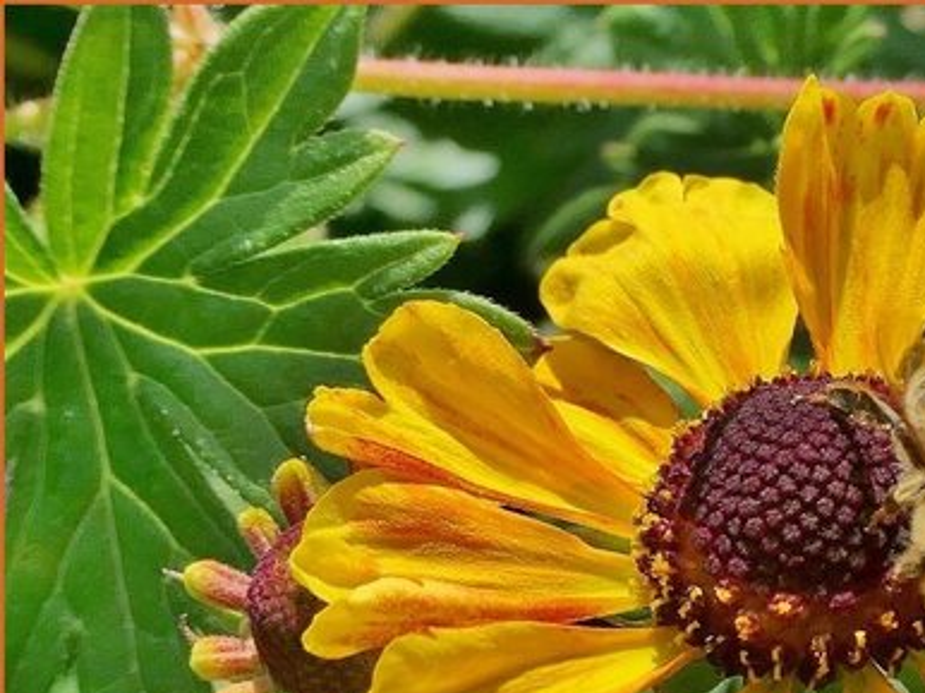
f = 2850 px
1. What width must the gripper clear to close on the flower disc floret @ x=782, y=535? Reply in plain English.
Something like 1.7 centimetres.
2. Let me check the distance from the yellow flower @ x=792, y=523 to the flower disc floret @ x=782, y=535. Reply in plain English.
Looks like 0.1 centimetres.
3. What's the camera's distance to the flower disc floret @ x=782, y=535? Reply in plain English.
Depth: 16.4 centimetres.
